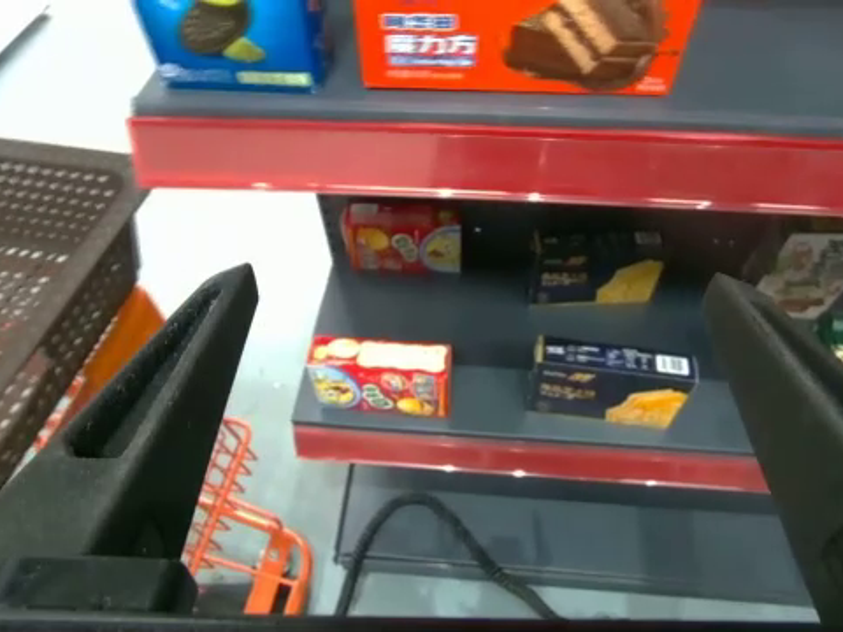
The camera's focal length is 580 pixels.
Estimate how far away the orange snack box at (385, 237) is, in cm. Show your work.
Real size ≈ 16.4 cm
Opposite edges: (345, 237), (459, 237)
Apparent size = 459 - 345 = 114 px
Distance = focal length × real size / apparent size = 580 × 16.4 / 114 = 83.4 cm
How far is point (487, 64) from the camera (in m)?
0.316
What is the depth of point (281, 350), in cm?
144.3
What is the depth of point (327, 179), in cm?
33.7
